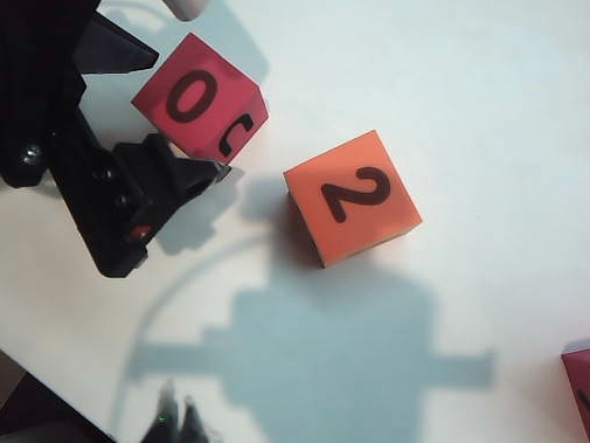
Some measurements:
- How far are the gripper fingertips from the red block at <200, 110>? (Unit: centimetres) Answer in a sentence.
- The Euclidean distance from the gripper fingertips to the red block at <200, 110> is 20.8 centimetres.
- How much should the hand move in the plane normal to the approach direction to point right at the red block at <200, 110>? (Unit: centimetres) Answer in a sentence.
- Aligning the claw with the red block at <200, 110> in the tool frame takes 1.1 centimetres to the left and 2.0 centimetres down.
